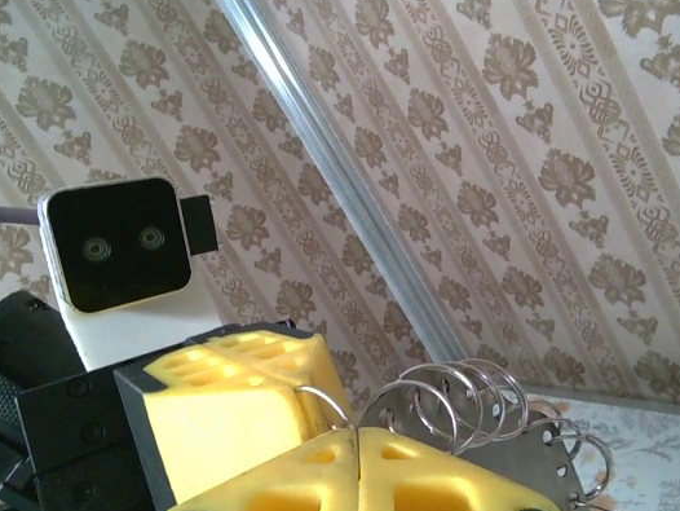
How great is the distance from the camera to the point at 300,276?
0.801m

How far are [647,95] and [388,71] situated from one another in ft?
1.044

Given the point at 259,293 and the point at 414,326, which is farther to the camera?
the point at 414,326

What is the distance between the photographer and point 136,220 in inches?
6.78

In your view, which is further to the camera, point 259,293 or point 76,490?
point 259,293

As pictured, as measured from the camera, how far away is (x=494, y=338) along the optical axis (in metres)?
0.808

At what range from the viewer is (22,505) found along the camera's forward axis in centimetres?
22.0

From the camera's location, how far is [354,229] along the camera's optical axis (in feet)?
2.802

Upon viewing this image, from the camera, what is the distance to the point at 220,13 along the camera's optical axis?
2.580ft

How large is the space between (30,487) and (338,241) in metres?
0.643

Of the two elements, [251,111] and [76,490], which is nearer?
[76,490]

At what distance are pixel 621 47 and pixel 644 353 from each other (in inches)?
14.37

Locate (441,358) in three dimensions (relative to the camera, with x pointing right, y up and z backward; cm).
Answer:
(18.0, -18.3, -89.0)

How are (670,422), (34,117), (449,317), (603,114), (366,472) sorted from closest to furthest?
(366,472) → (603,114) → (670,422) → (34,117) → (449,317)

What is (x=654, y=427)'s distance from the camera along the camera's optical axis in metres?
0.559

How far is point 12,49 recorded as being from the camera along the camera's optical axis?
25.52 inches

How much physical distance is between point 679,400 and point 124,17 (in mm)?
890

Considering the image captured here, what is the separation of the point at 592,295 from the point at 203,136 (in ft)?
1.899

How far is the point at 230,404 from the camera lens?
110mm

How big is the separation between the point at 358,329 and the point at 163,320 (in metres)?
0.673

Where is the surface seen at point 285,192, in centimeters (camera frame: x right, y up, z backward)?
(-8.7, 10.0, -80.6)

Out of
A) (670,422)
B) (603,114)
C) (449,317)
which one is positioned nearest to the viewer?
(603,114)

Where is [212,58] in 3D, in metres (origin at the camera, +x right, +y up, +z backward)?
(-0.194, 0.299, -0.773)
